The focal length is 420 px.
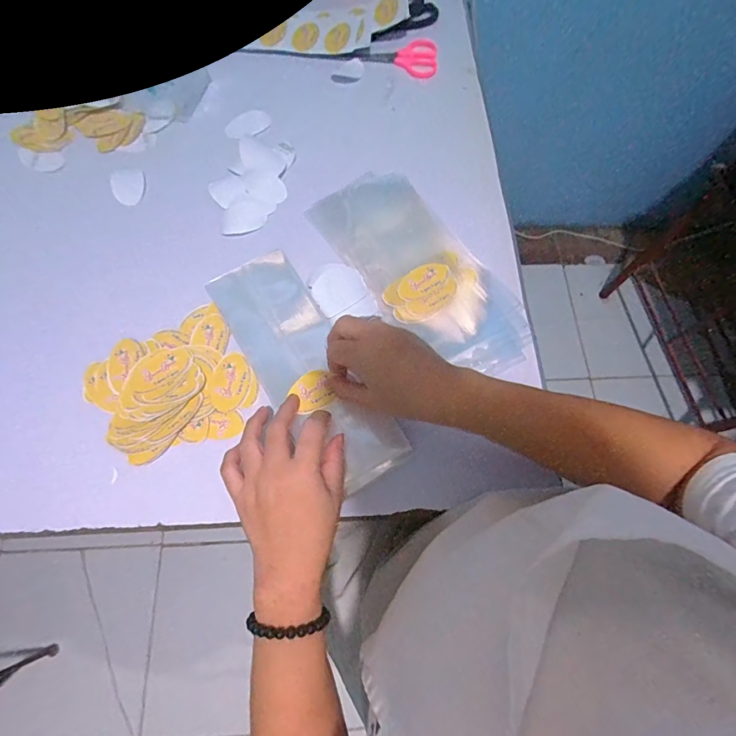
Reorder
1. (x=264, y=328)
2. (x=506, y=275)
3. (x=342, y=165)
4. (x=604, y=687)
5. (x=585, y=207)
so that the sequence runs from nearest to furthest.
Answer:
1. (x=604, y=687)
2. (x=264, y=328)
3. (x=506, y=275)
4. (x=342, y=165)
5. (x=585, y=207)

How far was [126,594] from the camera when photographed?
1.049m

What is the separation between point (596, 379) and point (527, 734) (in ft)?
4.233

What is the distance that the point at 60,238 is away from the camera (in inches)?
20.23

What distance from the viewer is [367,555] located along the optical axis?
51.3 centimetres

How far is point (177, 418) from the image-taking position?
0.413 m

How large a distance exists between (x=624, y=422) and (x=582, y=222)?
1.279m

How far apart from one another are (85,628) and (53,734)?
0.202 metres

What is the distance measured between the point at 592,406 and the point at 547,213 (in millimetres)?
1362

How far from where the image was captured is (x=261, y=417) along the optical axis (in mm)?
382

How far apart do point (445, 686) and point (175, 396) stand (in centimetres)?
33.5

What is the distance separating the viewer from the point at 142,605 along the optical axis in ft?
3.439

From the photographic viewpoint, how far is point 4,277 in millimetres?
522

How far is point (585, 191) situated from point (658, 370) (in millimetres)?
585

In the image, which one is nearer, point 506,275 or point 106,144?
point 506,275

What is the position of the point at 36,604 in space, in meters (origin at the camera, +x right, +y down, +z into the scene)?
(-0.803, 0.574, 1.015)

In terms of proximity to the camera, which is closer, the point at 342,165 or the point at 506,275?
the point at 506,275

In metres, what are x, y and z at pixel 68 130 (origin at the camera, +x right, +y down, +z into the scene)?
(-0.403, -0.319, 0.563)

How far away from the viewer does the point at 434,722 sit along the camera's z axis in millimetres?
210

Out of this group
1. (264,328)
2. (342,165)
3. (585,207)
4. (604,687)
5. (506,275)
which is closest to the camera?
(604,687)

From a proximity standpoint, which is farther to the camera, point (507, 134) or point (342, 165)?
point (507, 134)

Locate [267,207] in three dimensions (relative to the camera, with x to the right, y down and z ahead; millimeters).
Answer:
(-124, -199, 520)

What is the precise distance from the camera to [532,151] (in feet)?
4.443
